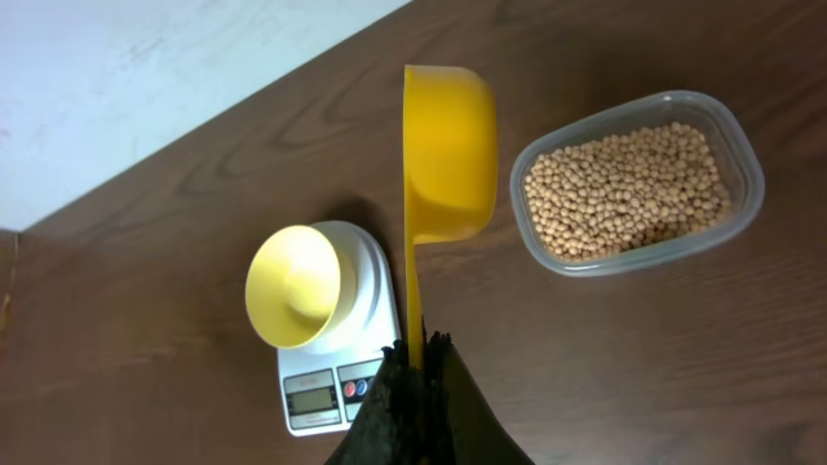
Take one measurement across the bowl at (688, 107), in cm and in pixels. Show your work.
Actual size ≈ 12.2 cm
Opposite edges: (610, 108), (661, 263)
Apparent size = √((661 − 610)² + (263 − 108)²) = 163 px
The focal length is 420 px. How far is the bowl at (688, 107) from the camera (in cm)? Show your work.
Distance = focal length × actual size / apparent size = 420 × 12.2 / 163 = 31.4 cm
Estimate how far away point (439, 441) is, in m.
0.064
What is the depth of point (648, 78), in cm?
38.7
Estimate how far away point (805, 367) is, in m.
0.294
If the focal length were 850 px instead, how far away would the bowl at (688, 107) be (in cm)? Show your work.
Distance = focal length × actual size / apparent size = 850 × 12.2 / 163 = 63.6 cm
